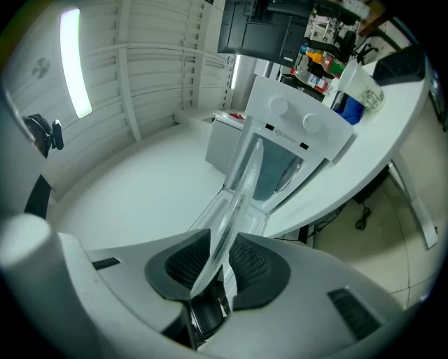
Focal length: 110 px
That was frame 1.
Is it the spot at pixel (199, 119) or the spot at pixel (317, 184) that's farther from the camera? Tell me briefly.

The spot at pixel (199, 119), I'd say.

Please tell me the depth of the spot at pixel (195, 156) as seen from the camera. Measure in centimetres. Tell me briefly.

Close to 151.0cm.

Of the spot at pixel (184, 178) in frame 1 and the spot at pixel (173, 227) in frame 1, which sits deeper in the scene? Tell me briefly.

the spot at pixel (184, 178) in frame 1

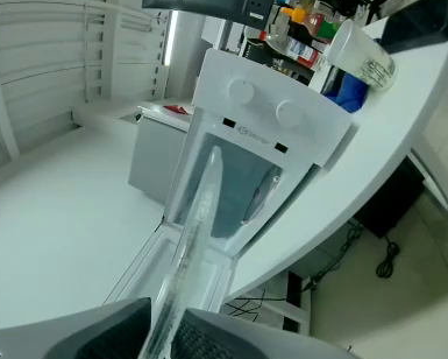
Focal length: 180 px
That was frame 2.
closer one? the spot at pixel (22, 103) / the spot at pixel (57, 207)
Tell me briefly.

I'd say the spot at pixel (57, 207).

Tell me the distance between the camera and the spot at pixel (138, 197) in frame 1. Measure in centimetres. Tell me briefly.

95.8cm or so.

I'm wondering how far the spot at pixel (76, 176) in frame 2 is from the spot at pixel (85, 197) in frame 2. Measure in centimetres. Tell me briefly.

It's about 31.0cm.

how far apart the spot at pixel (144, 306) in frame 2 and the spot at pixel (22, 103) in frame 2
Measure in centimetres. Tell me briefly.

Somewhere around 242.1cm.

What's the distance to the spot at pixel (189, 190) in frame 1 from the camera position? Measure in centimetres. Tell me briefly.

Around 112.7cm.

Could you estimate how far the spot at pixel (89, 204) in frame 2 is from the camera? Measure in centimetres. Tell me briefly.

Roughly 102.5cm.

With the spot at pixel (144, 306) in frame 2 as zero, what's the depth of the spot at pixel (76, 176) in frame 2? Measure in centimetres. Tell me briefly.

110.5cm.

